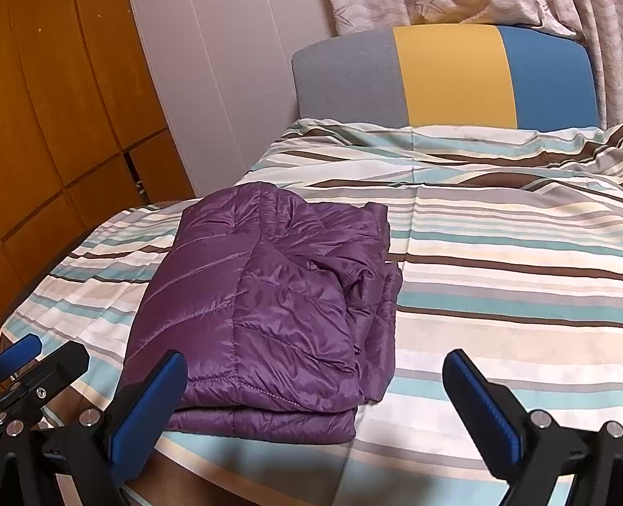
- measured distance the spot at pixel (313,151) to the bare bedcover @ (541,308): 724 millimeters.
